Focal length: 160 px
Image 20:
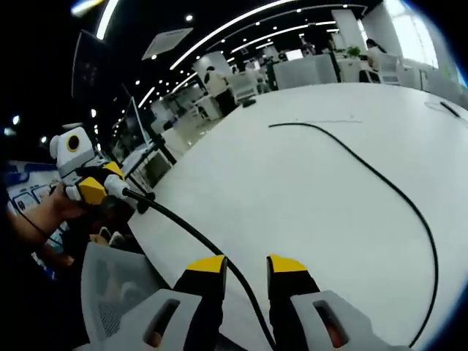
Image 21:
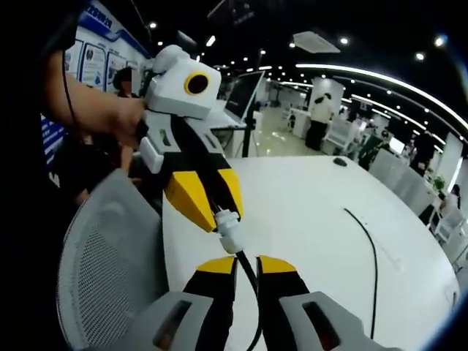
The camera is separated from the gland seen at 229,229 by 4.2 inches.
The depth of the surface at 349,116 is 103.7 inches.
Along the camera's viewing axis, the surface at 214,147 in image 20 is 24.2 inches out.
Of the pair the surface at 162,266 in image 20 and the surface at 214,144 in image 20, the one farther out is the surface at 214,144 in image 20.
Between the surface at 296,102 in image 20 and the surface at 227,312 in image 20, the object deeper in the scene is the surface at 296,102 in image 20.
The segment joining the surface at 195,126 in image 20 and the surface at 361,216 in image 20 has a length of 207.7 inches.
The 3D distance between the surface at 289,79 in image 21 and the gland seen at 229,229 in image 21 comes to 262.9 inches.
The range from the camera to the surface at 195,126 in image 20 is 188.8 inches.
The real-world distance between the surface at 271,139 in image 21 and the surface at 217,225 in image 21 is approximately 143.3 inches.
